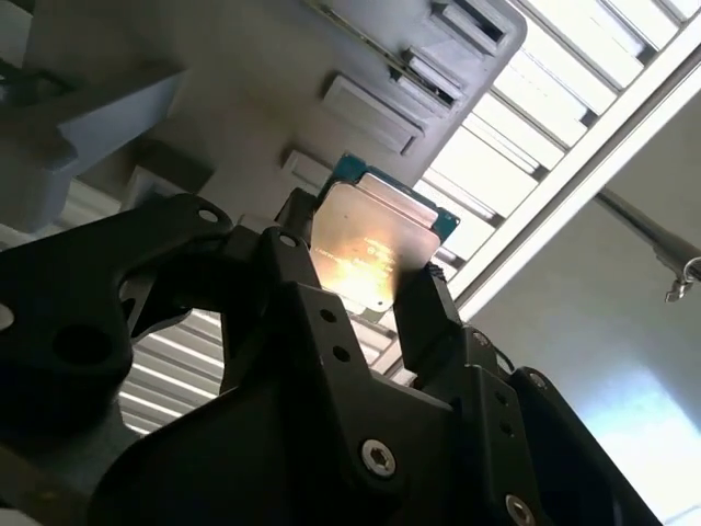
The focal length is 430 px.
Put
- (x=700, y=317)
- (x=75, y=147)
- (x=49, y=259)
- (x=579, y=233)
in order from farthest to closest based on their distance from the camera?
1. (x=700, y=317)
2. (x=579, y=233)
3. (x=75, y=147)
4. (x=49, y=259)

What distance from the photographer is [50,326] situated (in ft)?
0.201

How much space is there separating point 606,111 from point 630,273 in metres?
1.286

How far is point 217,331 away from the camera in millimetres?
337

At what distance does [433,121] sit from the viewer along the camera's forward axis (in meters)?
0.245

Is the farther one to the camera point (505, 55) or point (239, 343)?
point (505, 55)

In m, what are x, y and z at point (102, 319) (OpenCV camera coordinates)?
(-0.038, 0.009, 0.066)

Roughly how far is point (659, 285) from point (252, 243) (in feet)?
5.209

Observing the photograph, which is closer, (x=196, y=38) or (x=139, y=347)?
(x=196, y=38)

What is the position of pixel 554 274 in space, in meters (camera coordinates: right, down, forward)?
(0.628, 0.037, 1.320)

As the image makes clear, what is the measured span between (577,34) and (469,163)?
0.286ft

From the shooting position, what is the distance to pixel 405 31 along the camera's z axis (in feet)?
0.727

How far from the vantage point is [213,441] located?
0.205 ft

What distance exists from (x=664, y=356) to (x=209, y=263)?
1.841m

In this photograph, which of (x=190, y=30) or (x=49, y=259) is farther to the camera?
(x=190, y=30)

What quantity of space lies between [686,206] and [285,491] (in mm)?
1523

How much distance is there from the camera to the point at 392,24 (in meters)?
0.220

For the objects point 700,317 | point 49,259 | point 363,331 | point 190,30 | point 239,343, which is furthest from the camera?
point 700,317

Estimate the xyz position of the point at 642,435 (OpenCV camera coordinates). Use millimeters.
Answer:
(1196, 708, 1751)

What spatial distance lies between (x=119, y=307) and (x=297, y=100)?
0.195 m

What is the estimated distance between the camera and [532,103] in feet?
0.820

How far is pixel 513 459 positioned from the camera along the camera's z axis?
7.5 centimetres

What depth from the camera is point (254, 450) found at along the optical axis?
65 millimetres
